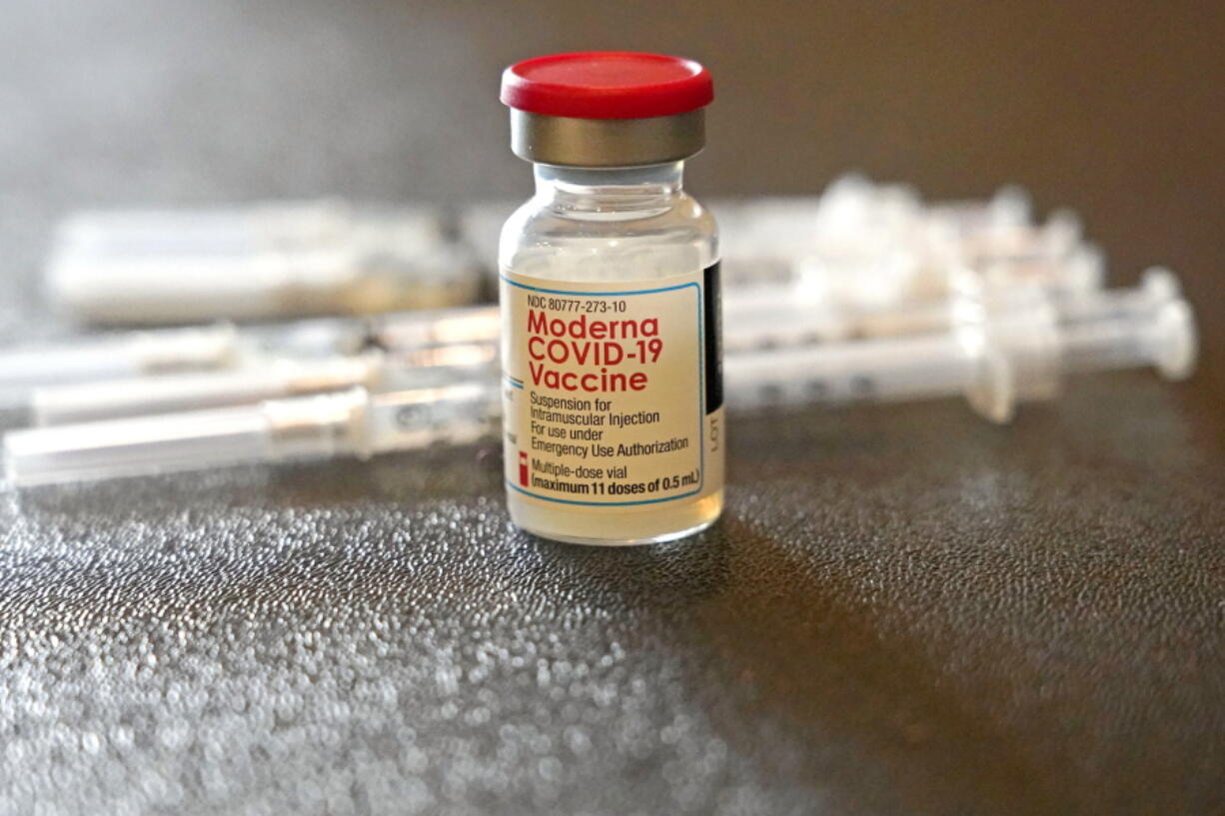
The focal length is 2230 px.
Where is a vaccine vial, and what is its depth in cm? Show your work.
Position in the image: (609, 306)
Opposite edges: (606, 55), (612, 544)
Size in the image = sqrt((612 - 606)^2 + (544 - 55)^2) = 489 px
Physical size ≈ 4.8 cm
Depth = focal length * physical size / size in the image = 2230 * 4.8 / 489 = 21.9 cm
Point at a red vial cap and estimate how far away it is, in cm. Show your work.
Position in the image: (607, 86)
Opposite edges: (504, 86), (711, 86)
Size in the image = 711 - 504 = 207 px
Physical size ≈ 2.0 cm
Depth = focal length * physical size / size in the image = 2230 * 2.0 / 207 = 21.5 cm
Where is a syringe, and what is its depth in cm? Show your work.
Position in the image: (468, 358)
Opposite edges: (31, 401), (1171, 290)
Size in the image = sqrt((1171 - 31)^2 + (401 - 290)^2) = 1145 px
Physical size ≈ 13.8 cm
Depth = focal length * physical size / size in the image = 2230 * 13.8 / 1145 = 26.9 cm
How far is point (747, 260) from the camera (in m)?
0.315
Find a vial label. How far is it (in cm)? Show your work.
Position in the image: (613, 389)
Opposite edges: (595, 283), (633, 506)
Size in the image = sqrt((633 - 595)^2 + (506 - 283)^2) = 226 px
Physical size ≈ 2.3 cm
Depth = focal length * physical size / size in the image = 2230 * 2.3 / 226 = 22.7 cm
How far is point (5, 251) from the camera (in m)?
0.333
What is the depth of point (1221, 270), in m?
0.317
